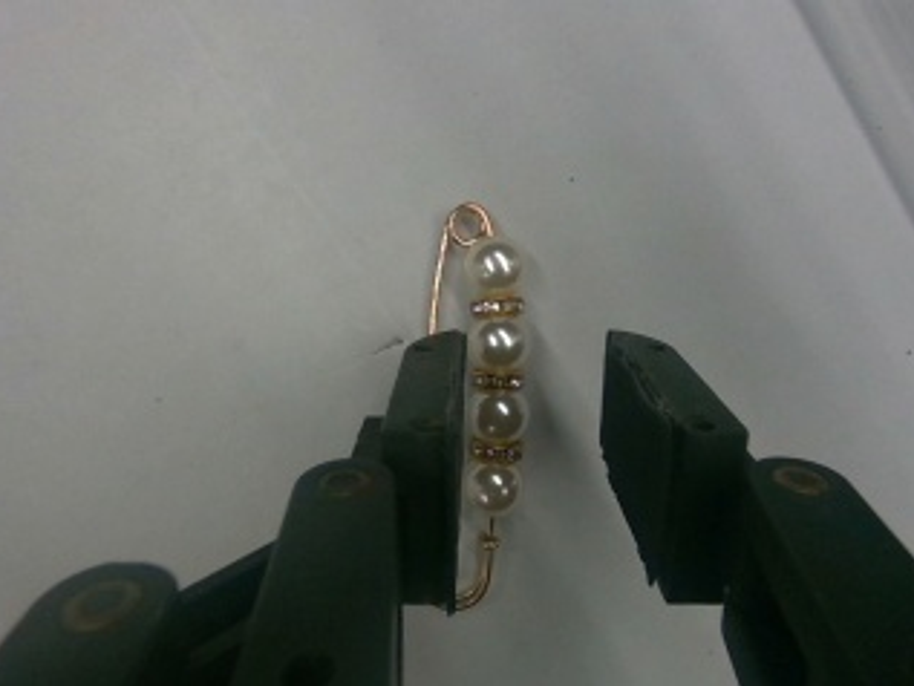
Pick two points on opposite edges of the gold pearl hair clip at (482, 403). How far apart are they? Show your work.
Physical size ≈ 7.0 cm
Edges: (467, 203), (494, 562)
Size in pixels = √((494 - 467)² + (562 - 203)²) = 360 px
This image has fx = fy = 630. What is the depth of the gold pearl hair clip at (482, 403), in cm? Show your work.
Distance from the camera = focal length × physical size / size in pixels = 630 × 7.0 / 360 = 12.2 cm
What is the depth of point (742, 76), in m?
0.124
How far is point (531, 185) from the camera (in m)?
0.121
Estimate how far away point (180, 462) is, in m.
0.117
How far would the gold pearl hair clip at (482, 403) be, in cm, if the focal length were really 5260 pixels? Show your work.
Distance from the camera = focal length × physical size / size in pixels = 5260 × 7.0 / 360 = 102.3 cm
